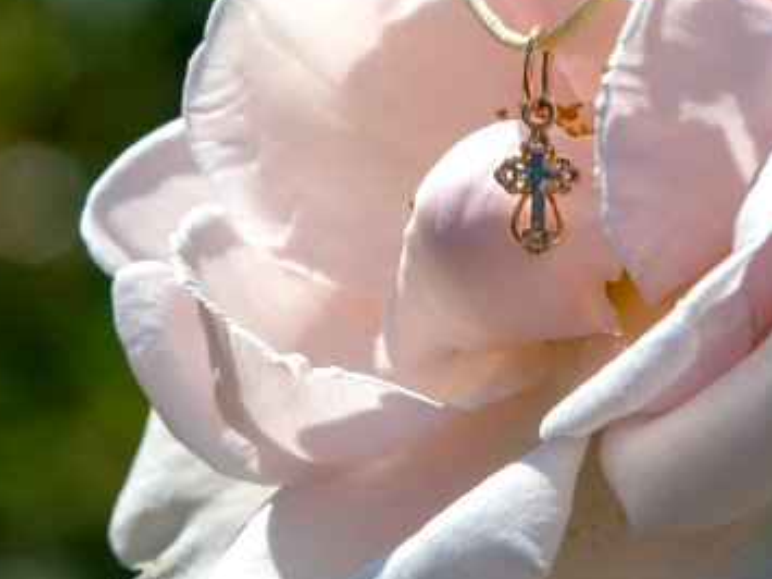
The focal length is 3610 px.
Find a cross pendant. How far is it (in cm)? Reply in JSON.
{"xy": [538, 190], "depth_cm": 34.0}
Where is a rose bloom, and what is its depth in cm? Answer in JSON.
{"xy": [599, 366], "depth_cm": 35.1}
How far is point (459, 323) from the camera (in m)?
0.349
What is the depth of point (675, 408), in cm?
32.2
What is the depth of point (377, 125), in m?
0.370
